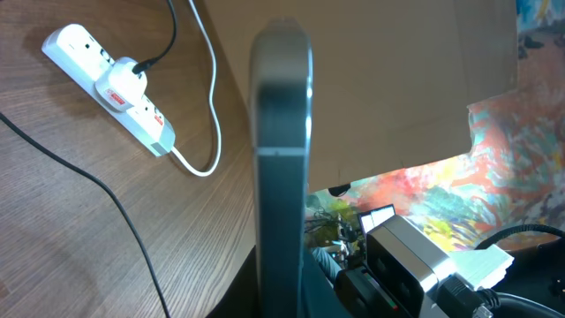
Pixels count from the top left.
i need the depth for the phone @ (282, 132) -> 4.7 centimeters
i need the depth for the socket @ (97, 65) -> 35.8 centimeters
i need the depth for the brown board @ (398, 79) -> 83.6 centimeters
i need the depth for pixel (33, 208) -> 27.4 centimeters
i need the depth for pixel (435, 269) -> 13.9 centimeters
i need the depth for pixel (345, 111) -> 89.2 centimeters
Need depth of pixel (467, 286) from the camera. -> 13.6 centimeters
